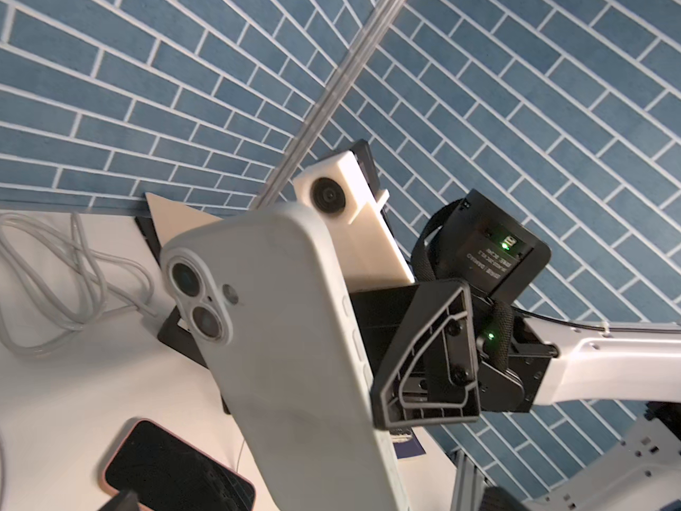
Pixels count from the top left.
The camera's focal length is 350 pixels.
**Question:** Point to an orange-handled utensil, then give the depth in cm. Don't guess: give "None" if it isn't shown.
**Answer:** None

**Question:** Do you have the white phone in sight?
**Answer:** Yes

